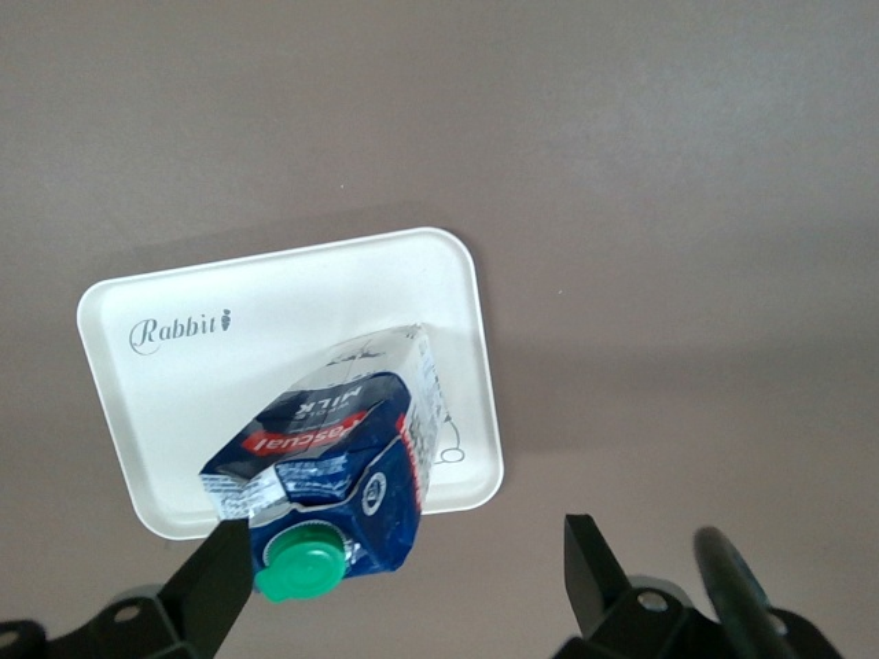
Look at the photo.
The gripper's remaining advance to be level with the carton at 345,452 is 4.1 centimeters.
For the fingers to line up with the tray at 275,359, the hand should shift 11.3 centimeters left.
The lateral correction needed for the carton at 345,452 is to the left.
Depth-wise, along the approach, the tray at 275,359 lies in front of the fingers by 24.0 centimeters.
